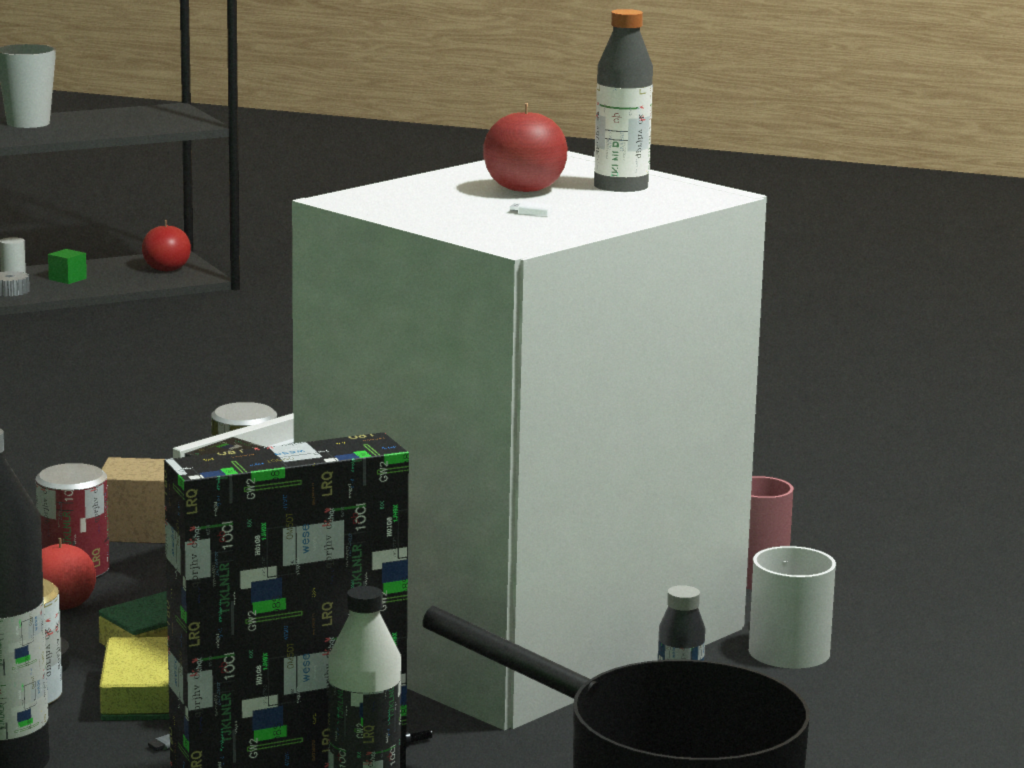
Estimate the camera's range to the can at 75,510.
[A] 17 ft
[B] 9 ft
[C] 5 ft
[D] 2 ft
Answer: [B]
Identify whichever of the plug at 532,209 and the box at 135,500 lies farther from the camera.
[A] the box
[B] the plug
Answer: [A]
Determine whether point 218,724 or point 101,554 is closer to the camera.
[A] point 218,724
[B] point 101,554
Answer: [A]
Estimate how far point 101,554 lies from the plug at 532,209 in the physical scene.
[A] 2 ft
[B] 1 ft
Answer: [A]
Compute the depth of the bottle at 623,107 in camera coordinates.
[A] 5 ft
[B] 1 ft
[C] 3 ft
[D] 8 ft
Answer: [D]
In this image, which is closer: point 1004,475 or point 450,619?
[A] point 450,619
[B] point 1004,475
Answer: [A]
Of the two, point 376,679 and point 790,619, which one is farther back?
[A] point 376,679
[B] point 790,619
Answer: [B]
